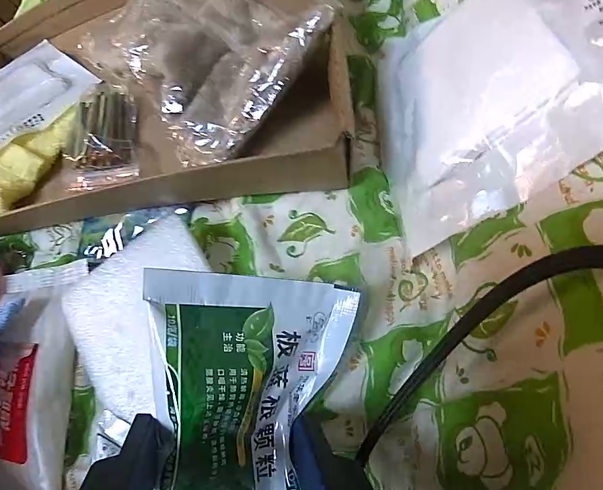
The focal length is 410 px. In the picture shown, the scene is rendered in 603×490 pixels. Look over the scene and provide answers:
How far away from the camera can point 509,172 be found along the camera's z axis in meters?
0.114

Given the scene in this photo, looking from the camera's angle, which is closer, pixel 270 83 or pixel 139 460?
pixel 139 460

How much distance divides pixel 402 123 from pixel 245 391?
0.126 metres

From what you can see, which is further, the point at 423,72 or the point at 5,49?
the point at 5,49

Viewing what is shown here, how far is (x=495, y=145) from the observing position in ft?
0.396

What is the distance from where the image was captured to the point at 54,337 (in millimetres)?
160

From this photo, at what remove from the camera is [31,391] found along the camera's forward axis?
0.145 metres

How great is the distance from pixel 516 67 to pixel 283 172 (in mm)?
100

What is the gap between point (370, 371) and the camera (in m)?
0.142

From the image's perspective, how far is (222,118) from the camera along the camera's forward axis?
17.6cm

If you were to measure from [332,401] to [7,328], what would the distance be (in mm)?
165

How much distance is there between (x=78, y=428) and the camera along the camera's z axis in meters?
0.151

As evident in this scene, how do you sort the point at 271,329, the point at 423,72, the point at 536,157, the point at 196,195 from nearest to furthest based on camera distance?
1. the point at 536,157
2. the point at 271,329
3. the point at 423,72
4. the point at 196,195

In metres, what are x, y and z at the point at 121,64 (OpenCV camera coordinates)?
(-0.094, -0.107, 0.198)

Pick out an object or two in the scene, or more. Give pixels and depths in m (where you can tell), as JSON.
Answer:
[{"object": "large white pouch", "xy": [527, 73], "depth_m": 0.112}, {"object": "green-patterned quilt", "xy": [592, 402]}, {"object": "green-and-white medicine sachet", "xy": [231, 395], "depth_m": 0.114}, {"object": "box", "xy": [336, 165], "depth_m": 0.155}, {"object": "black cable", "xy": [461, 336]}]

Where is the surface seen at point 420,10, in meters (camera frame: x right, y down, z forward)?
(0.065, -0.120, 0.176)

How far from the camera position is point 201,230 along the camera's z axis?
18.4 cm

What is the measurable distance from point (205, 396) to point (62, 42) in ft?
1.018
